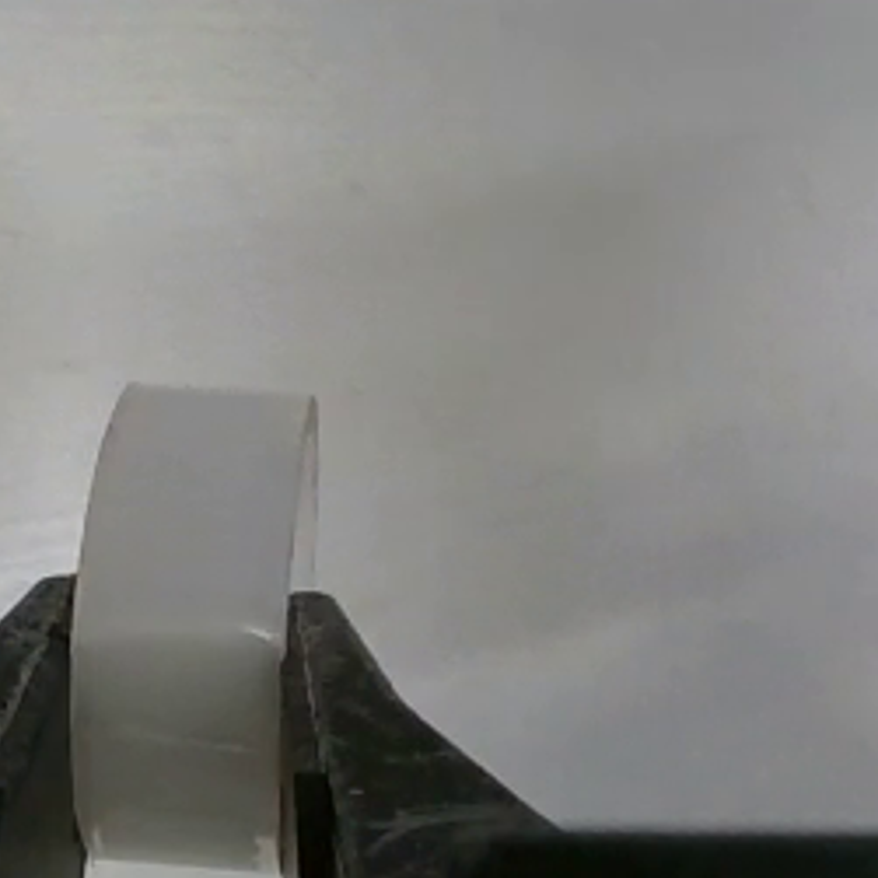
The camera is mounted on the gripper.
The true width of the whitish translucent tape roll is two centimetres.
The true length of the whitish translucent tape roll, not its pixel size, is five centimetres.
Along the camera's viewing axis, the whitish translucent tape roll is fourteen centimetres out.
